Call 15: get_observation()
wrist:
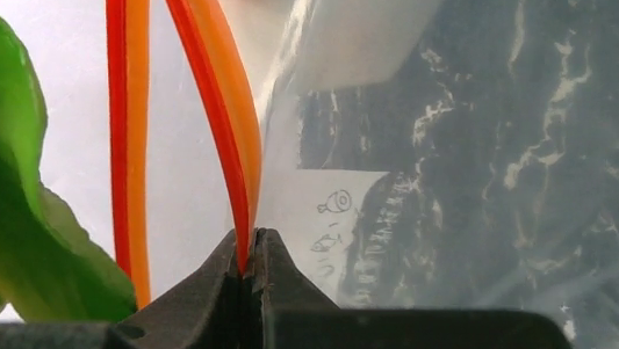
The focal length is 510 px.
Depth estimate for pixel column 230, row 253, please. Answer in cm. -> 12.3
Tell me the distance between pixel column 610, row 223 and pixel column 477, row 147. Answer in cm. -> 11.4
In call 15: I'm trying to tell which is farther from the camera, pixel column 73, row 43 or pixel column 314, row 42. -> pixel column 73, row 43
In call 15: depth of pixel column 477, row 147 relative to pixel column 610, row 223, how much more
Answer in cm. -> 8.8
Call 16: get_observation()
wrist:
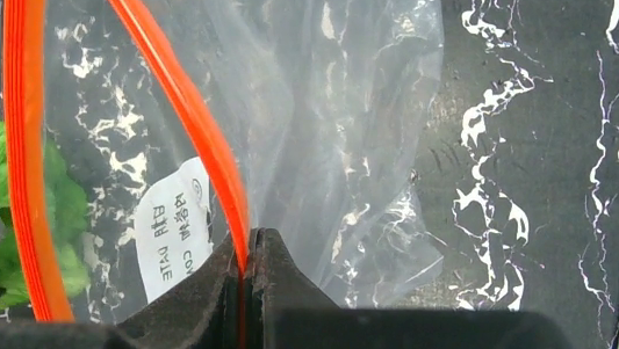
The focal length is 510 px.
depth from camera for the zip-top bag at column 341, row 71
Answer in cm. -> 36.1
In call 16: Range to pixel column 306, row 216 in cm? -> 36.1
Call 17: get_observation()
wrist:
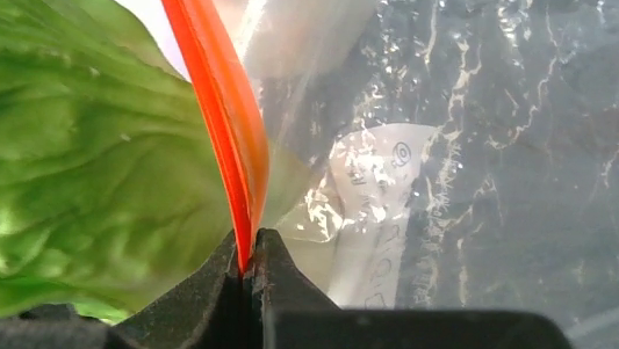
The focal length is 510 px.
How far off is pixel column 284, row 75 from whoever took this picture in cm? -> 51.3
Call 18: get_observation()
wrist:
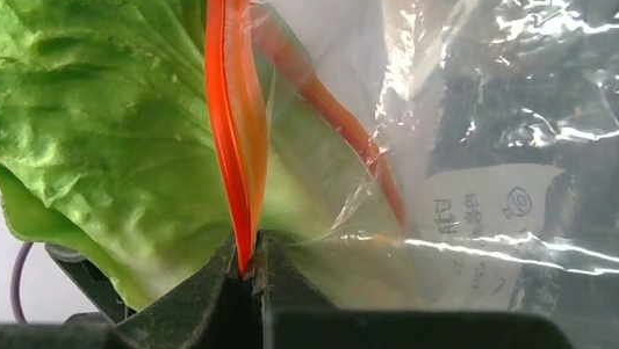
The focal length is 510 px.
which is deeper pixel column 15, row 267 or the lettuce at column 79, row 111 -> pixel column 15, row 267
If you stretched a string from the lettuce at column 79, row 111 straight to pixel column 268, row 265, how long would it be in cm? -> 6.8
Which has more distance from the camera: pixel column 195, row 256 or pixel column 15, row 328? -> pixel column 195, row 256
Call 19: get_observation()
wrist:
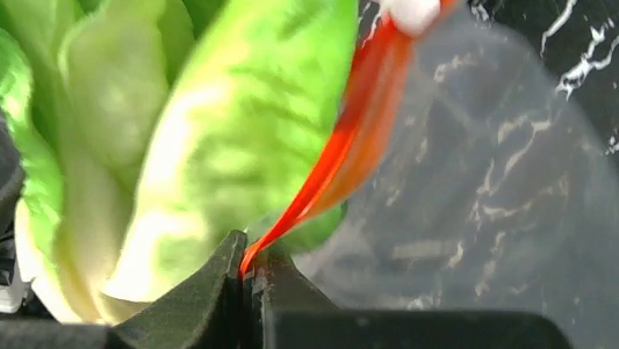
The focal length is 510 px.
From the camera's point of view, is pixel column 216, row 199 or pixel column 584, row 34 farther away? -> pixel column 584, row 34
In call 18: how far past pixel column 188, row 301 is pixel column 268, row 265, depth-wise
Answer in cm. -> 2.3
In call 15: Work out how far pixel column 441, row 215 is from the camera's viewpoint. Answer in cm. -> 44.8
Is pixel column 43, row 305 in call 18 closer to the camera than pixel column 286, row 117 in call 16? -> Nope.
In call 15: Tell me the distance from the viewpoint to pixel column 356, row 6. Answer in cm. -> 35.5
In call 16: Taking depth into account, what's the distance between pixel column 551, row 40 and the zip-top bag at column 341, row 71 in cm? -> 14.7
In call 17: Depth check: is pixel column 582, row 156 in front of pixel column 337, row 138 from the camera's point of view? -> Yep.
